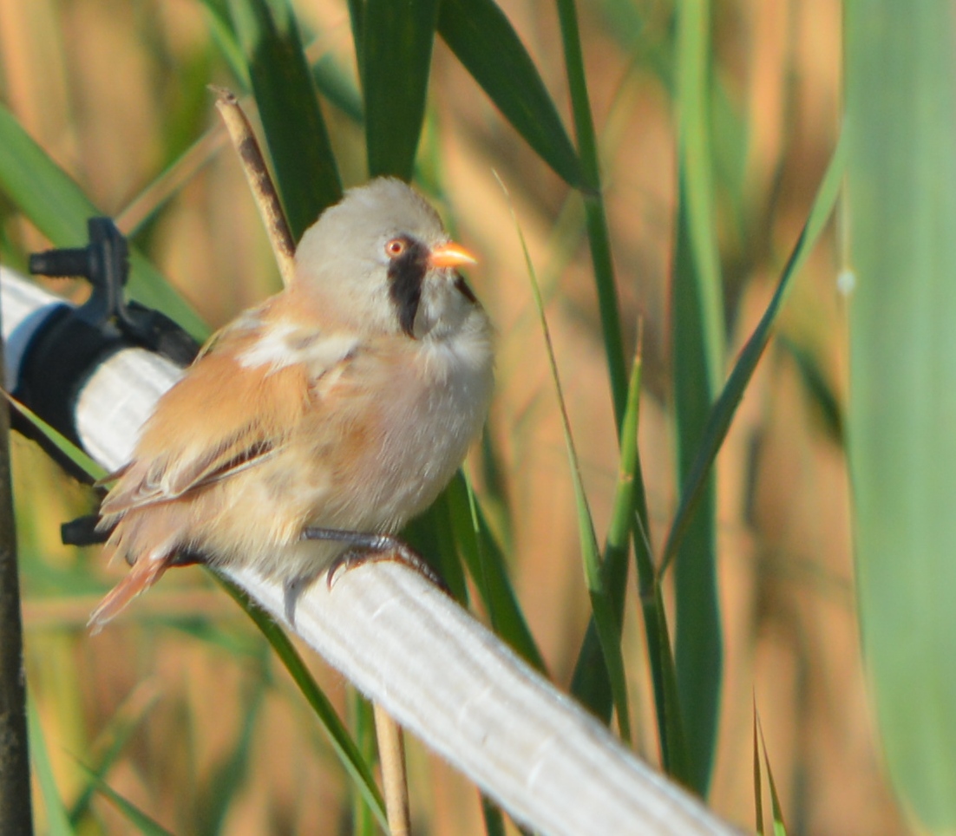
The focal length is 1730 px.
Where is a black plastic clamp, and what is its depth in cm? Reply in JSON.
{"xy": [88, 332], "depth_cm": 30.5}
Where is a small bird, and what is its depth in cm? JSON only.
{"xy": [311, 407], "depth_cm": 31.8}
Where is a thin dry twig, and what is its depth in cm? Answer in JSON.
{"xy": [258, 180], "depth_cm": 29.9}
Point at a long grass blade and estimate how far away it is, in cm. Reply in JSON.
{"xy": [699, 528], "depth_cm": 30.1}
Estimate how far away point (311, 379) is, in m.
0.322
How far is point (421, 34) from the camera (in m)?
0.272
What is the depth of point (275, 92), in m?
0.285
